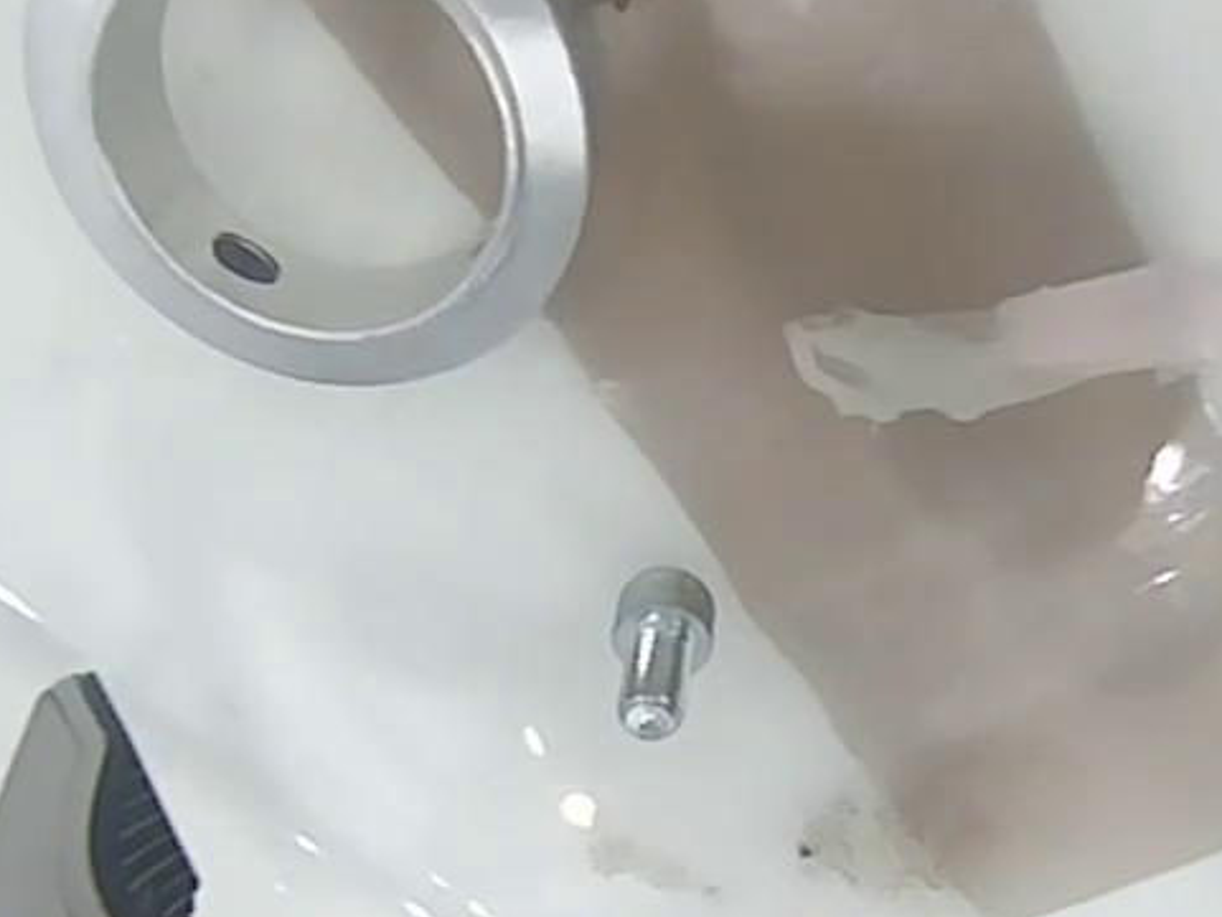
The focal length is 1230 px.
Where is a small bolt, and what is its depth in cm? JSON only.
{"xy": [649, 659], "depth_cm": 15.3}
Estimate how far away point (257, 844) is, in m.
0.188
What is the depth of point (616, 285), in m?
0.133
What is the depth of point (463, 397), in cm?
14.1
